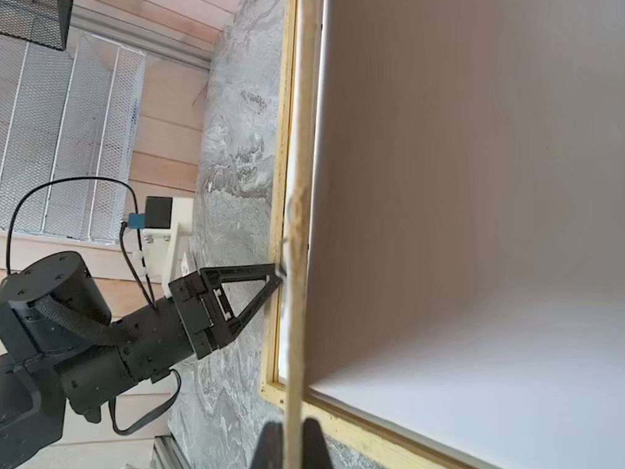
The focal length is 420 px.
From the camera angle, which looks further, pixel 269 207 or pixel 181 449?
pixel 181 449

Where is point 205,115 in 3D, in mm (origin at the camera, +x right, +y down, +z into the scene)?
(-217, -224, 803)

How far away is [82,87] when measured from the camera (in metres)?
0.653

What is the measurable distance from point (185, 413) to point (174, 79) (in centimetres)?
61.0

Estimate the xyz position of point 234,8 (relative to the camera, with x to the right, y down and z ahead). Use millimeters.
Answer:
(-143, -381, 712)

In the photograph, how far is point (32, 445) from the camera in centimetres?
32.6

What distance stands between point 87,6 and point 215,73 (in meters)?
0.262

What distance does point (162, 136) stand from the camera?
0.834 metres

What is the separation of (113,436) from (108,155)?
0.493 metres

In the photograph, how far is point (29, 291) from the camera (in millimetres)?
304

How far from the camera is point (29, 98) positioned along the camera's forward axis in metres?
0.634

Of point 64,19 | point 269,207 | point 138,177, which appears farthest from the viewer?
point 138,177

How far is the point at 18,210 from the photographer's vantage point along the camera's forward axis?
2.097 feet

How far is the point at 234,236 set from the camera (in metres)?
0.570

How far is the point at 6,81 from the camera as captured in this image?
0.648 metres

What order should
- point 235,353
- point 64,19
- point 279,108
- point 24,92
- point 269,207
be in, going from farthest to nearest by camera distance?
1. point 24,92
2. point 64,19
3. point 235,353
4. point 269,207
5. point 279,108

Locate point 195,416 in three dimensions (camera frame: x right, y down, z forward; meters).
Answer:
(-0.176, 0.250, 0.619)

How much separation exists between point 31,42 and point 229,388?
569 millimetres

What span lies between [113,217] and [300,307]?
2.374 ft

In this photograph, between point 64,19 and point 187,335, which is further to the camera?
point 64,19

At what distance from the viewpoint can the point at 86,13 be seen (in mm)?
738

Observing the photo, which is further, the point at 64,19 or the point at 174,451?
the point at 174,451

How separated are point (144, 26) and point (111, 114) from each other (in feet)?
0.719
